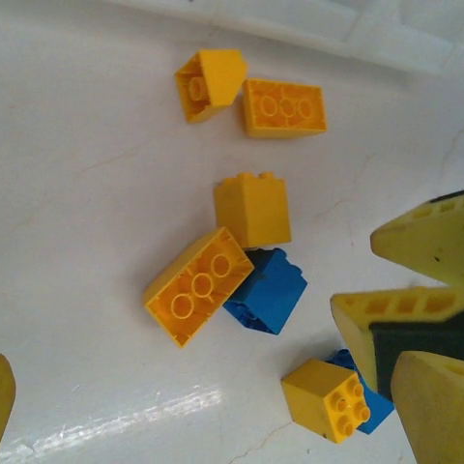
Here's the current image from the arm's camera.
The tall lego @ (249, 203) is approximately forty-three millimetres in width.
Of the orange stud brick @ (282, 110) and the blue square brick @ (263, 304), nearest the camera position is the blue square brick.
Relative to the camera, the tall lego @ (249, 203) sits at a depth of two hundred fourteen millimetres.
